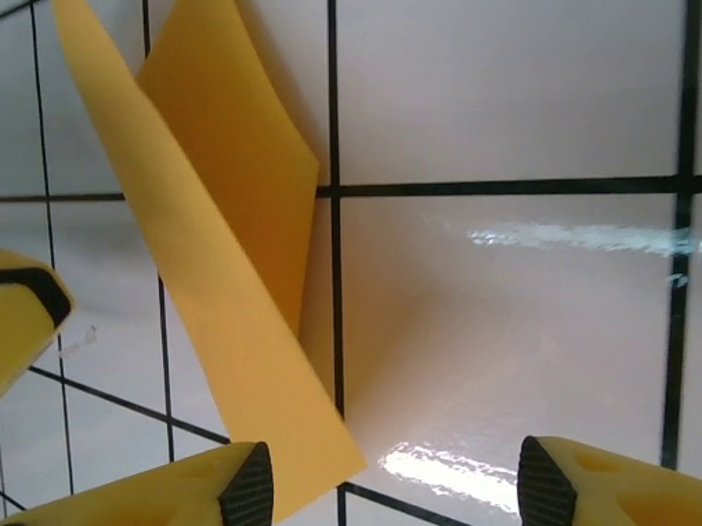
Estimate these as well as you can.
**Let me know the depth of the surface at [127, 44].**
9.4 in

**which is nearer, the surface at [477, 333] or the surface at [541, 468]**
the surface at [541, 468]

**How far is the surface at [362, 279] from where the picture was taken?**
6.8 in

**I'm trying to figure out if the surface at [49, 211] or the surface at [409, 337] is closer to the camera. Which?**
the surface at [409, 337]

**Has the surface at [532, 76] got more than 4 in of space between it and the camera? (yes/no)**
yes

